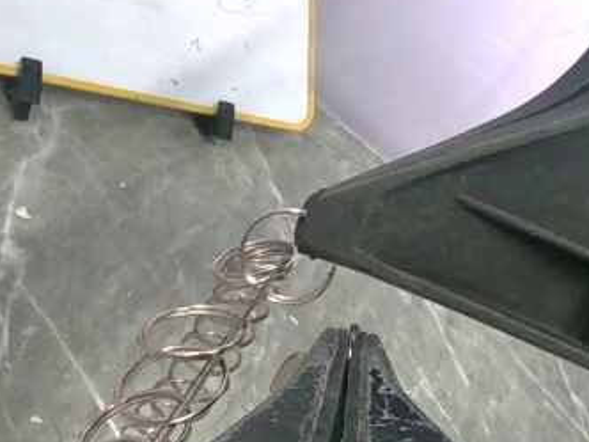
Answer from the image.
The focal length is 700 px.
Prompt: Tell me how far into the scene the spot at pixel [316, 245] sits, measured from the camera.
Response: Its depth is about 14.9 centimetres.

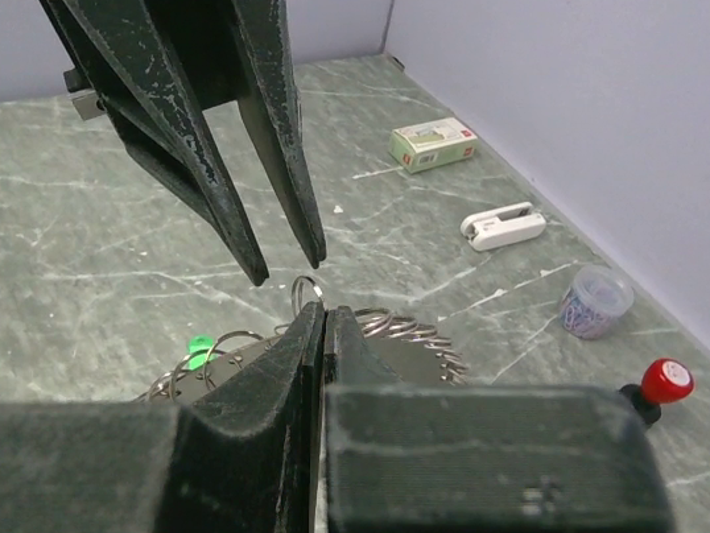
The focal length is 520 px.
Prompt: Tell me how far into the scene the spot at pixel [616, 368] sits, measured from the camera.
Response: Its depth is about 53.1 centimetres.

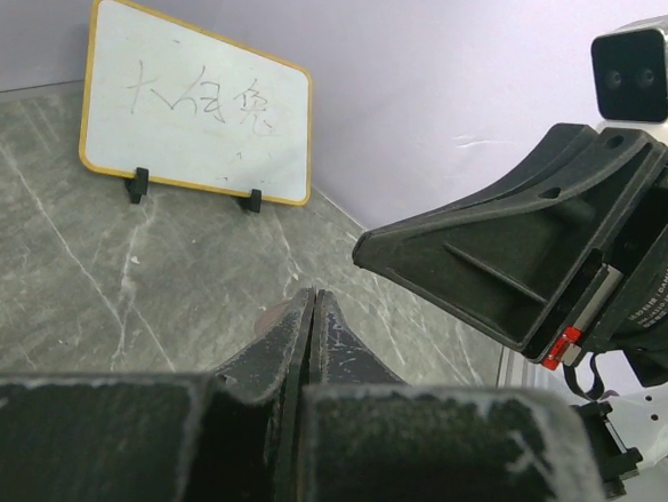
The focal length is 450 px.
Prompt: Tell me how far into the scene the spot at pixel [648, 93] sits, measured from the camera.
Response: Its depth is about 19.6 centimetres.

